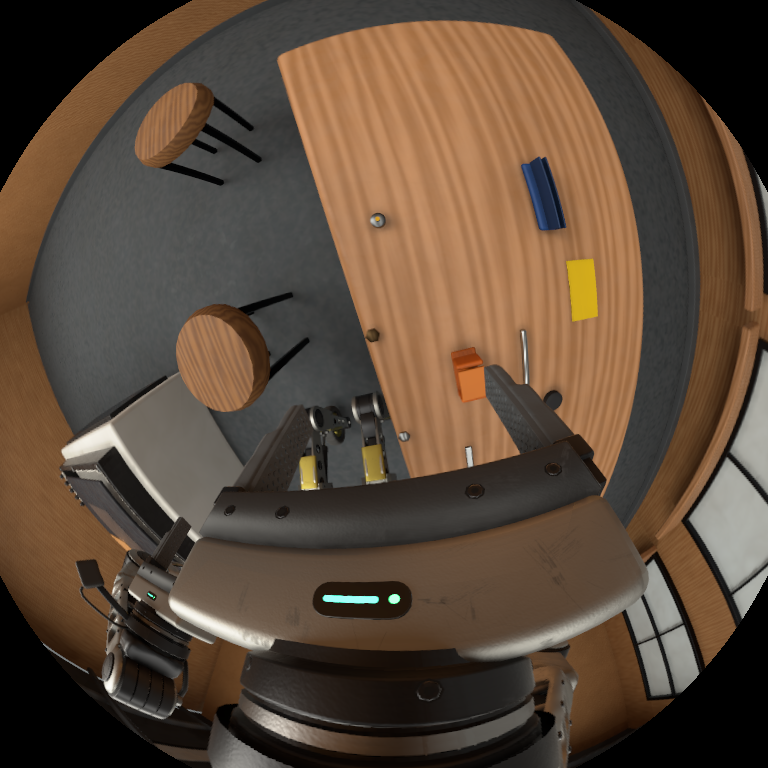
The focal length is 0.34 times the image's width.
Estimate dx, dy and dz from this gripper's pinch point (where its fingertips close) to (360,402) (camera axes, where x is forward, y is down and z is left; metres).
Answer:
(0.713, 0.052, 0.085)

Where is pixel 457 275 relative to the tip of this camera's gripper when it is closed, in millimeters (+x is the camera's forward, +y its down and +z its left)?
(272, -205, -126)

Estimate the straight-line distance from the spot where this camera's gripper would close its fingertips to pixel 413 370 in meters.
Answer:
0.361

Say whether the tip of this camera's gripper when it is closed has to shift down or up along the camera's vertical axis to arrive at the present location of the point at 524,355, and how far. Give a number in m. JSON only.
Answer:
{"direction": "up", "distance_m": 0.067}

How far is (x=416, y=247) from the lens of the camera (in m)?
0.407

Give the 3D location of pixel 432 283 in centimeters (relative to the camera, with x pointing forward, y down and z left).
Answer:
(43.4, -18.0, -8.7)

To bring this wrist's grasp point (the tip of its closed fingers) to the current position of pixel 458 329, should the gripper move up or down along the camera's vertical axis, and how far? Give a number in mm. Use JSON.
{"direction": "up", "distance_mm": 113}

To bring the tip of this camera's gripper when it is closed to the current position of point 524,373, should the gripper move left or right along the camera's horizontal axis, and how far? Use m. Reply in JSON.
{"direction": "right", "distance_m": 0.287}

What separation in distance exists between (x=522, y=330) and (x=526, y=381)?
0.368 feet

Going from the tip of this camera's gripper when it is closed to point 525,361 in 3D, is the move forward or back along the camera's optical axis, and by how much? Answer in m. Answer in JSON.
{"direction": "forward", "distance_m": 0.319}

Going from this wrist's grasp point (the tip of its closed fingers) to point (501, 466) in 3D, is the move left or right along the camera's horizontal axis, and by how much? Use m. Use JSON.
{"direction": "right", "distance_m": 0.024}

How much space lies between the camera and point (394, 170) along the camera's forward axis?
345mm

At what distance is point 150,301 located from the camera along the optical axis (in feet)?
3.761

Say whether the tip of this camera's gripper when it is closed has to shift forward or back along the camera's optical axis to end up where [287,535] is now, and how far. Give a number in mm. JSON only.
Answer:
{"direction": "back", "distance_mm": 99}

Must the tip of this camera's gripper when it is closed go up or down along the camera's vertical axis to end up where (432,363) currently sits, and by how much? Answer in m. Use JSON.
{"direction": "up", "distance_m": 0.050}

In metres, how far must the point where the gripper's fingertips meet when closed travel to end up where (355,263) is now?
0.357

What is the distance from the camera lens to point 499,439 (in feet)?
1.877

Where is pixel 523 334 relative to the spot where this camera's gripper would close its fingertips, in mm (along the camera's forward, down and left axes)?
(296, -106, -267)
